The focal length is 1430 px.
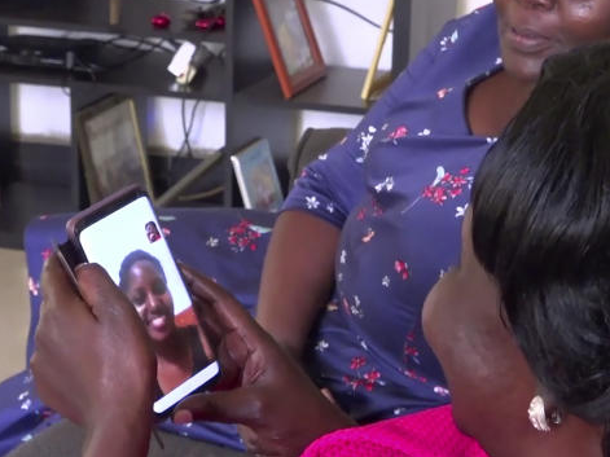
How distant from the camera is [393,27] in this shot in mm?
3109

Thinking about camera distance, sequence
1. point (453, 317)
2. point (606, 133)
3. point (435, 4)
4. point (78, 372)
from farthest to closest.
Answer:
point (435, 4), point (78, 372), point (453, 317), point (606, 133)

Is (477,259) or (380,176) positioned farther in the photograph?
(380,176)

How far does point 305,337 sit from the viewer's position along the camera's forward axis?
169 cm

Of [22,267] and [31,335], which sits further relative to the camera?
[22,267]

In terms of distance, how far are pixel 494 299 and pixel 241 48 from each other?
2382 mm

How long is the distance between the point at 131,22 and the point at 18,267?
63 centimetres

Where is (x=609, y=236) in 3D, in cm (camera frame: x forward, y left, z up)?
(70, -15, 0)

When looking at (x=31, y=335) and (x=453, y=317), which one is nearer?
(x=453, y=317)

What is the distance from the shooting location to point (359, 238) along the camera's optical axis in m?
1.59

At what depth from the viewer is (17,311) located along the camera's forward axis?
3.07 metres

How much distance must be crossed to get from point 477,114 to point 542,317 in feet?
2.66

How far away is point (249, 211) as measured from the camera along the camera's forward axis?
1.98m

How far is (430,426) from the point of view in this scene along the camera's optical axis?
1104mm

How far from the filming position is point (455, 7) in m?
3.30

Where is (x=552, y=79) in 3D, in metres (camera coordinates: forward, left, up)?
(0.78, -0.14, 0.08)

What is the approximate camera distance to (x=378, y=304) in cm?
155

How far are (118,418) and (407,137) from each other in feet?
2.03

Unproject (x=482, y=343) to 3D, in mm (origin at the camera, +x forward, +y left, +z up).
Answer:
(879, -110, -71)

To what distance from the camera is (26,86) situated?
3.69m

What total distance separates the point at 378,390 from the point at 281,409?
0.64 ft

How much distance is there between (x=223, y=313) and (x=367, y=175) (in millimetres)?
292

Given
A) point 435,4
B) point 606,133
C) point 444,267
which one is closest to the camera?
point 606,133
